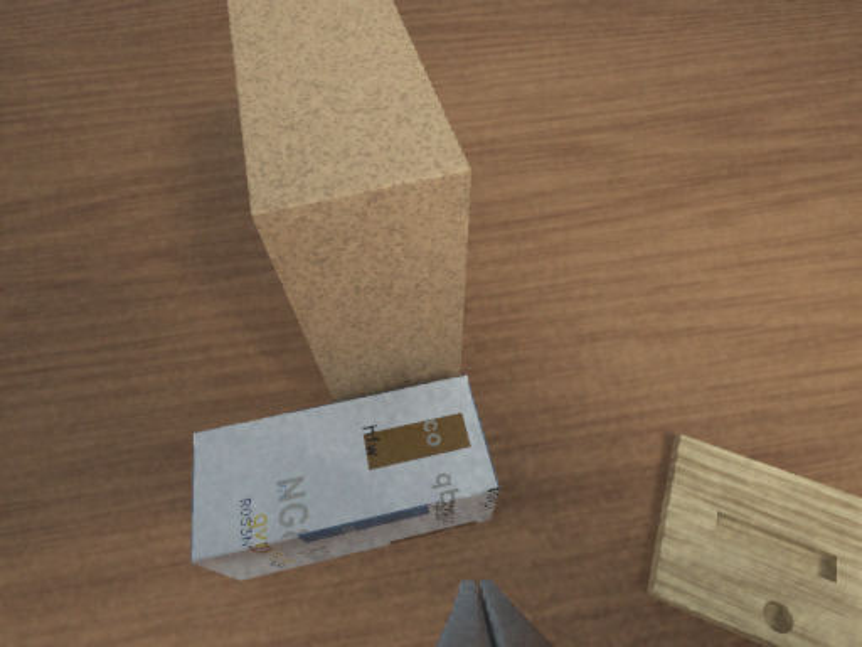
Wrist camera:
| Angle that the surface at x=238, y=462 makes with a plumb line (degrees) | 90 degrees |
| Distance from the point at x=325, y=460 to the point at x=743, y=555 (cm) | 19.1 centimetres |
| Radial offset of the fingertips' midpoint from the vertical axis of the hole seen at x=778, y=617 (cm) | 13.3 centimetres |
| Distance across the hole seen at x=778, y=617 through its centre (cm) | 1.2 centimetres |
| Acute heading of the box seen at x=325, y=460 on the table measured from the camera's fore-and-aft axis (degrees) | 79 degrees |
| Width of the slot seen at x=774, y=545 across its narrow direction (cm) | 1.2 centimetres |
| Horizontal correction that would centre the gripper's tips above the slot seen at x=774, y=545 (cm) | 14.4 centimetres |
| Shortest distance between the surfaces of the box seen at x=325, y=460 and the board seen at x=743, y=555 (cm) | 7.6 centimetres |
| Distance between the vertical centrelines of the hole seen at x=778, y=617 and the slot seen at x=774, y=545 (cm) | 2.9 centimetres |
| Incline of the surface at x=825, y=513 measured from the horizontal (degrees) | 0 degrees |
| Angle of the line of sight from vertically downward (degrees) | 33 degrees |
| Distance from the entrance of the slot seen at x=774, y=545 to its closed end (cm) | 0.7 centimetres |
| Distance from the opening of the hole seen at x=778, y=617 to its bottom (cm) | 0.7 centimetres |
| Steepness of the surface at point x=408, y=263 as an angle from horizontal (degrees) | 90 degrees |
